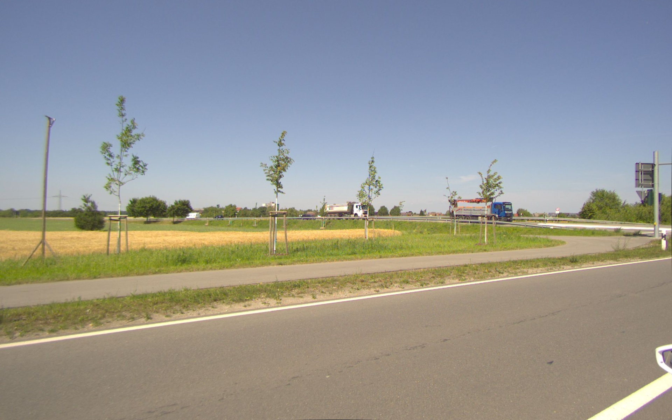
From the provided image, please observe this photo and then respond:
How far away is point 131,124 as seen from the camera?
47.5ft

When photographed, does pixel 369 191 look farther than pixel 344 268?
Yes

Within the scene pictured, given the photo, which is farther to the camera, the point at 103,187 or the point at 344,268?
the point at 103,187

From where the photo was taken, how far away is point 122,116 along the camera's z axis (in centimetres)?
1494

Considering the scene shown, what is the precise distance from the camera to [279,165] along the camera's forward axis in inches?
530

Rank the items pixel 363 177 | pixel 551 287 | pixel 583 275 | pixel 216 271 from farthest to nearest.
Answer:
pixel 363 177 > pixel 216 271 > pixel 583 275 > pixel 551 287

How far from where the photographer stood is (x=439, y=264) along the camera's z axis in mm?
10922

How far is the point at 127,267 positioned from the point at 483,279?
31.8 feet

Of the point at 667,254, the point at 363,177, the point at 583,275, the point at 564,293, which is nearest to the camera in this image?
the point at 564,293

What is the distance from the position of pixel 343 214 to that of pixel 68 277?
204ft

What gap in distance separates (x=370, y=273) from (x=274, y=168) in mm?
6942

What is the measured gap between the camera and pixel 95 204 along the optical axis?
2544 inches

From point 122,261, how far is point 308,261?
5.82 meters

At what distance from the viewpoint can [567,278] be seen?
7.87 metres

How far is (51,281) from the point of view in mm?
8173

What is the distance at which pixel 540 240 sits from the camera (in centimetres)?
2096

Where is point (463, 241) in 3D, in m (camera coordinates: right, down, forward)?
(7.45, 1.67, 20.56)

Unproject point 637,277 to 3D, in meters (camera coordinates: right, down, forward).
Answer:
(7.07, 1.48, 8.16)

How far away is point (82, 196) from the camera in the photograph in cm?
6249

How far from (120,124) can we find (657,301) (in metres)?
18.5

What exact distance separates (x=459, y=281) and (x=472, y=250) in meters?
8.80

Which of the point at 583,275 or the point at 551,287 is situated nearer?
the point at 551,287

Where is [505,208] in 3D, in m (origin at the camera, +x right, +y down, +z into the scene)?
(23.80, -0.55, 48.97)
